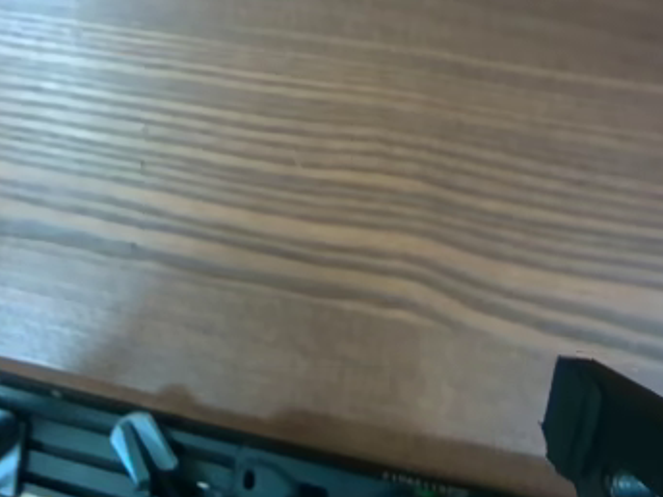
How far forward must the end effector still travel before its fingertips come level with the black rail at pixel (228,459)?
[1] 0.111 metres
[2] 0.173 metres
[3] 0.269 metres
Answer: 2
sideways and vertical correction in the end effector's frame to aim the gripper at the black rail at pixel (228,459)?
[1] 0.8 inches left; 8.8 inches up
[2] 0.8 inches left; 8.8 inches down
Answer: 2
